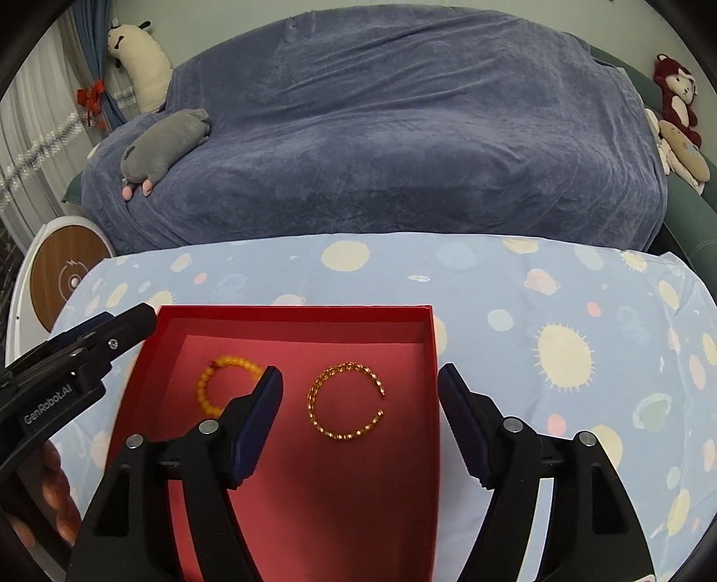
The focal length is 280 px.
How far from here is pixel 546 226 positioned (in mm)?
623

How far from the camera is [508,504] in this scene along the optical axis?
4.5cm

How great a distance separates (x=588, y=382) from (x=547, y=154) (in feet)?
2.169

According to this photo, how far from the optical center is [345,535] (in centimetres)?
13.2

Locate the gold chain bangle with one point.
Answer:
[346, 402]

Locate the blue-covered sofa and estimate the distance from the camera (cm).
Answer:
[381, 134], 61.9 cm

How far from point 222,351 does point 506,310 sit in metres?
0.258

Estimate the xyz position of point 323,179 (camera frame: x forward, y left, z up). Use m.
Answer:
(0.641, 0.091, 0.304)

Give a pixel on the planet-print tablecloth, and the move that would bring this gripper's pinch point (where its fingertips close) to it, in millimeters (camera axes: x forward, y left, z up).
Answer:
(538, 287), offset (105, -175, 51)

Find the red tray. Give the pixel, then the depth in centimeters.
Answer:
(287, 314), 20.0 centimeters

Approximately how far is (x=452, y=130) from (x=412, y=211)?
0.857 feet

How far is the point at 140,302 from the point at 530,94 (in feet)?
3.940

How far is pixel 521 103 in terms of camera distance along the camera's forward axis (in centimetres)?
64.5

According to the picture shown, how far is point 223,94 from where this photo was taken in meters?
0.869

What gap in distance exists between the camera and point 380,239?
30.2 cm

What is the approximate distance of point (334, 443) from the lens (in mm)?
174

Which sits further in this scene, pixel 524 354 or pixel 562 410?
pixel 524 354

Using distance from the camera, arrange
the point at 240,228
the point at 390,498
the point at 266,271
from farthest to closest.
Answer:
the point at 240,228 → the point at 266,271 → the point at 390,498

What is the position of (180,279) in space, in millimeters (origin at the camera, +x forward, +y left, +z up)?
(309, 235, 29)

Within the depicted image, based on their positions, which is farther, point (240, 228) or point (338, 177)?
point (240, 228)

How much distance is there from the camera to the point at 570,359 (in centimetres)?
18.3
